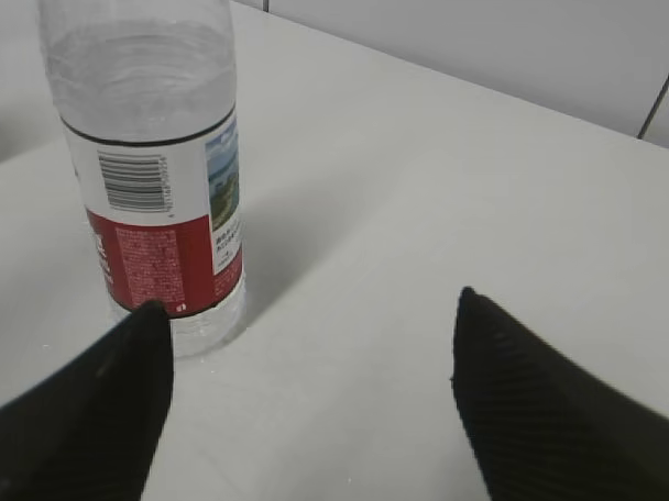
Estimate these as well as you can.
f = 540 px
Operator: How far does the arm still need to advance before the fingertips are even with the bottle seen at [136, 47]?
A) 15.3 cm
B) 7.9 cm
C) 29.8 cm
Robot: B) 7.9 cm
Operator: Relative to the TCP, is the bottle off to the right?
A) No
B) Yes
Robot: A) No
